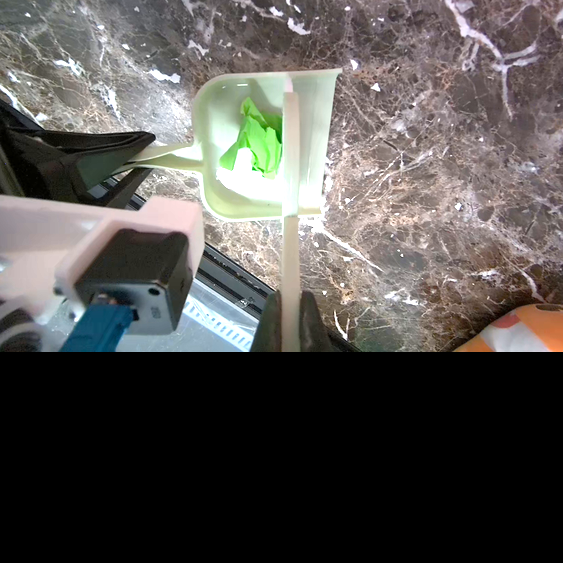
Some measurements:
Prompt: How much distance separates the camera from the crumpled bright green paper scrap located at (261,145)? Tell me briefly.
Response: Somewhere near 196 mm.

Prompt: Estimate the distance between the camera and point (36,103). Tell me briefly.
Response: Around 261 mm.

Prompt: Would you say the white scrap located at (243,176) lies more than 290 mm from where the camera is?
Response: No.

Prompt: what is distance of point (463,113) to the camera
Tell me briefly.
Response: Roughly 208 mm from the viewpoint.

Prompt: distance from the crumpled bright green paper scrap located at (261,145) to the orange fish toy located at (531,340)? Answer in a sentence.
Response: They're about 321 mm apart.

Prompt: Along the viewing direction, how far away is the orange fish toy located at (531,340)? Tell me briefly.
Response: 224 mm, roughly.

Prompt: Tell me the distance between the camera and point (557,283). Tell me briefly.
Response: About 258 mm from the camera.

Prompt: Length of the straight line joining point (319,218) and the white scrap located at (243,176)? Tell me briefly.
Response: Approximately 102 mm.

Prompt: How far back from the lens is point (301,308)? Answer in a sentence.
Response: The depth is 79 mm.

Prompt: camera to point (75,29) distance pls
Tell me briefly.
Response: Roughly 226 mm from the viewpoint.

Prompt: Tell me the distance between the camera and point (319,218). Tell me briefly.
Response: Close to 269 mm.

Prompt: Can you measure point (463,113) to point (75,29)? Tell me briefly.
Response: Approximately 373 mm.

